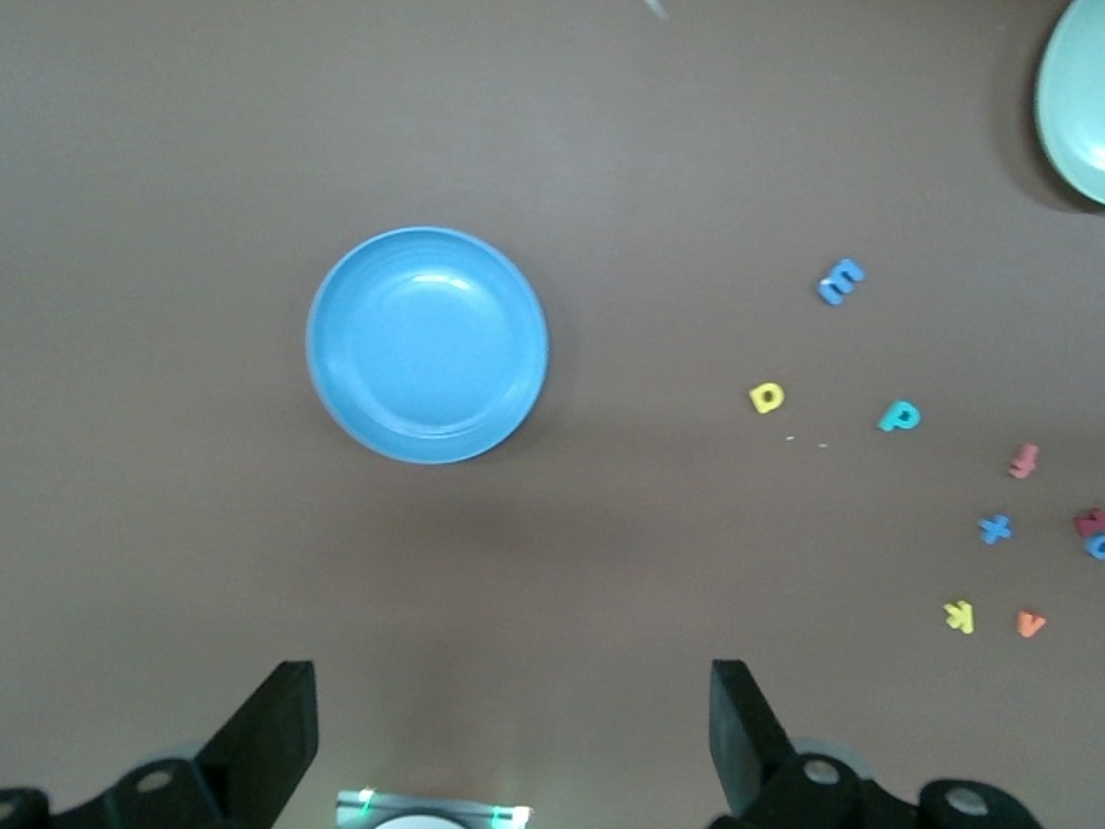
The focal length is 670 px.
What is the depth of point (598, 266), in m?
0.570
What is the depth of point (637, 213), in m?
0.560
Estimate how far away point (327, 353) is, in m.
0.560
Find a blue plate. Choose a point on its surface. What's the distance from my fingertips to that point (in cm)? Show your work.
Where the fingertips would meet: pixel (515, 675), depth ~ 16.4 cm
Blue plate: pixel (427, 344), depth ~ 57.2 cm
Ahead = object depth - fingertip depth = 57.2 - 16.4 = 40.8 cm
Right of the fingertips ~ -10.1 cm
Down from the fingertips ~ -12.8 cm
Total distance = sqrt(ahead**2 + right**2 + down**2) = sqrt(40.8**2 + (-10.1)**2 + (-12.8)**2) = 43.9 cm
